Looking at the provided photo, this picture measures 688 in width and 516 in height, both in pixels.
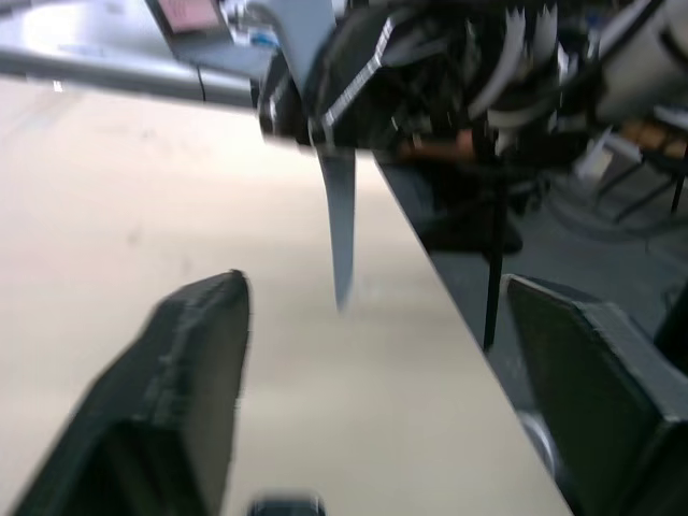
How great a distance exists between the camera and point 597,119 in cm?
30.0

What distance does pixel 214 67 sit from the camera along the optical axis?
837mm

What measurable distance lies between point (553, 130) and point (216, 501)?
1.121 feet

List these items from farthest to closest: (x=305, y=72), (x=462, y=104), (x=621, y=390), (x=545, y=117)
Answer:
(x=545, y=117) → (x=462, y=104) → (x=305, y=72) → (x=621, y=390)

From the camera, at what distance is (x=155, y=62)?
785 mm

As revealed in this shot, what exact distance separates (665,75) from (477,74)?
0.16 meters

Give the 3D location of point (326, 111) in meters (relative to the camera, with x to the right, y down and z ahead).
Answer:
(-0.004, -0.032, 0.093)

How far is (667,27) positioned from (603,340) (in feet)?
0.90

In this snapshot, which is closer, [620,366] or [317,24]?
[620,366]

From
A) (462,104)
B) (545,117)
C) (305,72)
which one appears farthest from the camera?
(545,117)

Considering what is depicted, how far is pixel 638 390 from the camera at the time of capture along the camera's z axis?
0.06 m

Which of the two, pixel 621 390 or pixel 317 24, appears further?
pixel 317 24

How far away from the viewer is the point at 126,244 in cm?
35.0

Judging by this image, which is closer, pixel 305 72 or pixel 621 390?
pixel 621 390

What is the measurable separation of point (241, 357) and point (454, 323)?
272 millimetres

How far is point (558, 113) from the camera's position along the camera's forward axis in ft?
1.03

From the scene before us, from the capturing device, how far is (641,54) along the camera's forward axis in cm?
25.9

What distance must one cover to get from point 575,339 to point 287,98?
0.07 meters

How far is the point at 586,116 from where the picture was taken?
0.30 metres

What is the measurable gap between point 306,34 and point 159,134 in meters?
0.53

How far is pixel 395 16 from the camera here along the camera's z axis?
0.10 m

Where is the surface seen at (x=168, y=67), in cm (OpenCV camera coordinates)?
(-32.5, -35.1, 78.0)

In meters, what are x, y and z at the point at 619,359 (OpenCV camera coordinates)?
(0.042, 0.016, 0.063)
